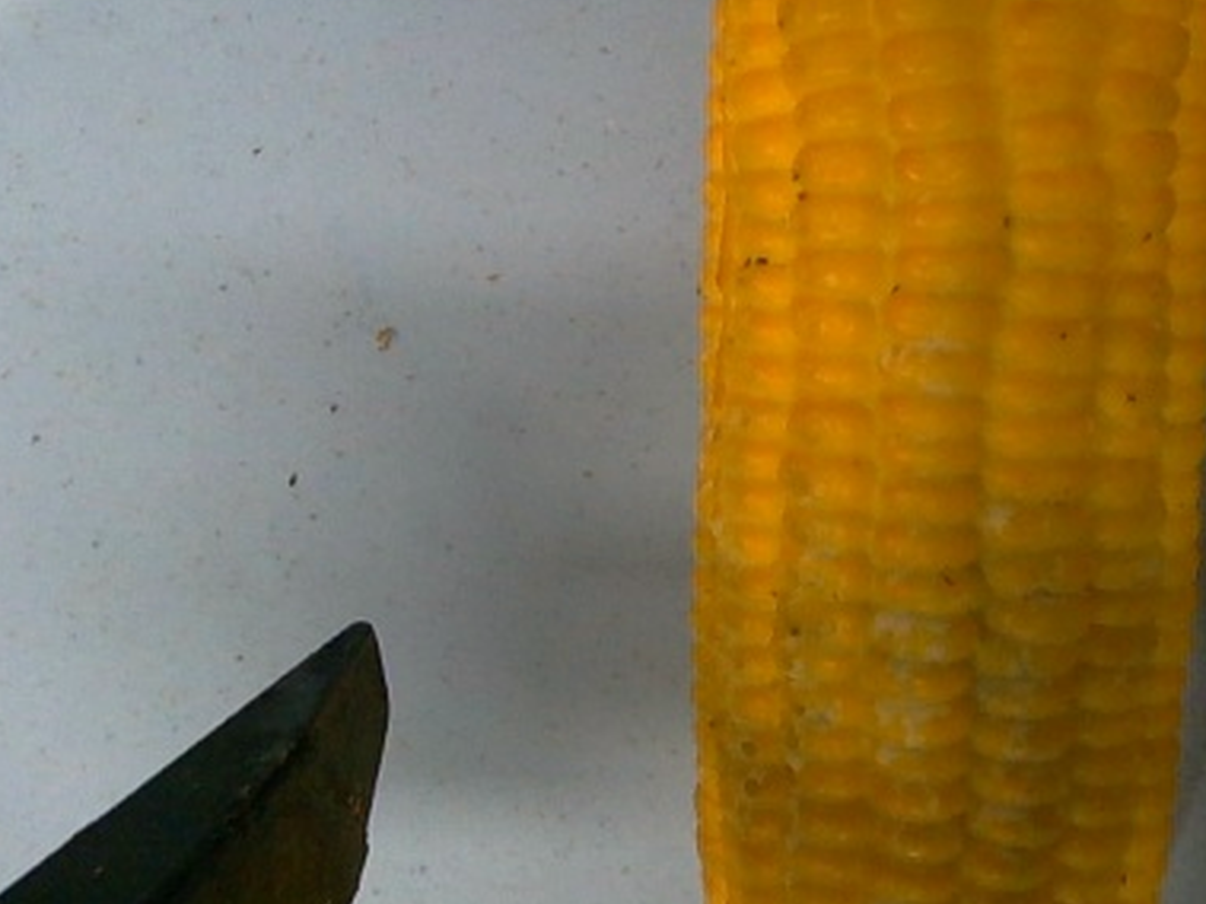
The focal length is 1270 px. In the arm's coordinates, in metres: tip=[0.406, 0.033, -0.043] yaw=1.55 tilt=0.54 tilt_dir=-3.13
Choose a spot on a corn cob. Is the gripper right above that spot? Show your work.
Corn cob: pixel (962, 421)
Where the gripper would land: (872, 648)
Offset right in the picture ≈ 0.007 m
Offset up in the picture ≈ 0.018 m
Picture right, in the arm's axes = (cos(yaw), sin(yaw)) = (cos(1.55), sin(1.55)) = (0.021, 1.000)
Picture up, in the arm's axes = (-sin(yaw), cos(yaw)) = (-1.000, 0.021)
Move = offset right × picture right + offset up × picture up = 0.007 × (0.021, 1.000) + 0.018 × (-1.000, 0.021) = (-0.018, 0.007) m
New position = tip + move = (0.406, 0.033) + (-0.018, 0.007) = (0.388, 0.040) m
Length of the move = √((-0.018)² + 0.007²) = 0.019 m
Lined up (within 0.02 m)? 0.019 < 0.02, so yes
